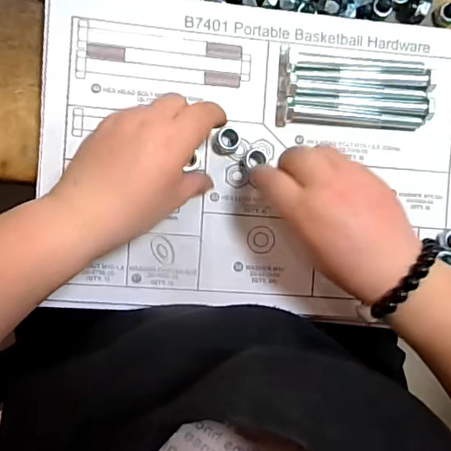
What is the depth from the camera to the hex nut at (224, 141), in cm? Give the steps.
Edge pixels: (226, 127), (226, 155)
Physical size across the view ≈ 2.1 cm
Size in the image = 155 - 127 = 28 px
Focal length ≈ 490 px
Distance from the camera = focal length * physical size / size in the image = 490 * 2.1 / 28 = 36.8 cm
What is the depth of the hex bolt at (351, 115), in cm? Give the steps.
Edge pixels: (278, 112), (425, 121)
Physical size across the view ≈ 10.9 cm
Size in the image = sqrt((425 - 278)^2 + (121 - 112)^2) = 147 px
Distance from the camera = focal length * physical size / size in the image = 490 * 10.9 / 147 = 36.3 cm
